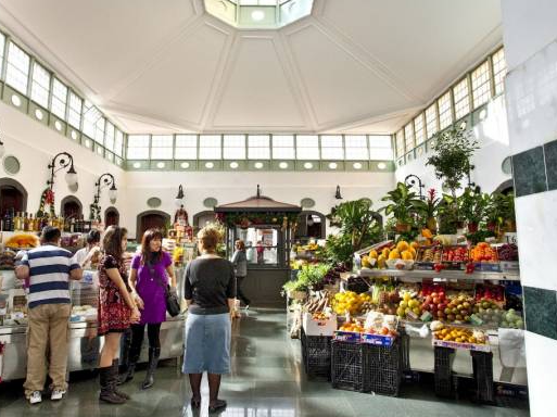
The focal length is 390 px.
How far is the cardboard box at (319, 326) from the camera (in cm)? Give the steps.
Edge pixels: (302, 324), (337, 326)
Real size ≈ 39.2 cm
Size in the image = √((337 − 302)² + (326 − 324)²) = 35 px
Distance from the camera = focal length × real size ÷ size in the image = 390 × 39.2 ÷ 35 = 436.8 cm
